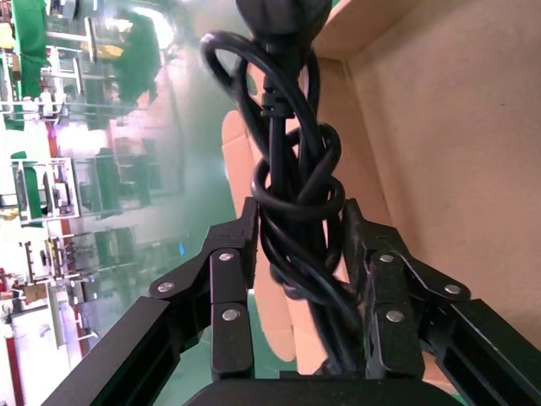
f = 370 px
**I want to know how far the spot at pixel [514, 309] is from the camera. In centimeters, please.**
21.6cm

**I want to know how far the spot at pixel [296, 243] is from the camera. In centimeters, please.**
14.9cm

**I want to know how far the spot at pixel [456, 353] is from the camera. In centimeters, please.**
10.1cm

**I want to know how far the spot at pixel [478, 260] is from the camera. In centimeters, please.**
22.9cm

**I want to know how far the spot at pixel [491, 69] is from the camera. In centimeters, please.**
20.6cm

